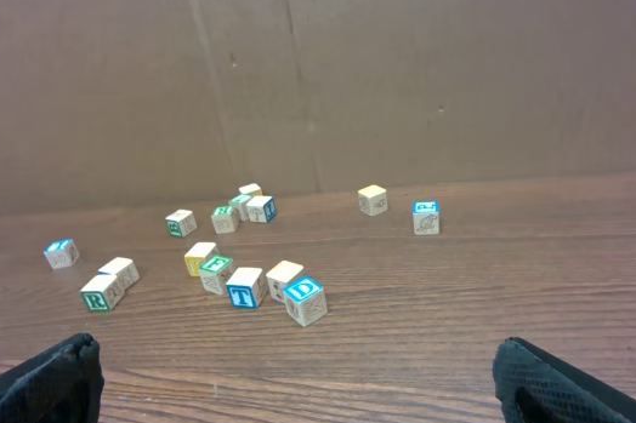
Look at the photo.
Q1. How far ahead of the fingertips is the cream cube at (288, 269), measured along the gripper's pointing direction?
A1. 10.8 in

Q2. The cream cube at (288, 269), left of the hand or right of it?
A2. left

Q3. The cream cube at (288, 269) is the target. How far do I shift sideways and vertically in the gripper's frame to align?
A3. 0.8 in left / 6.0 in down

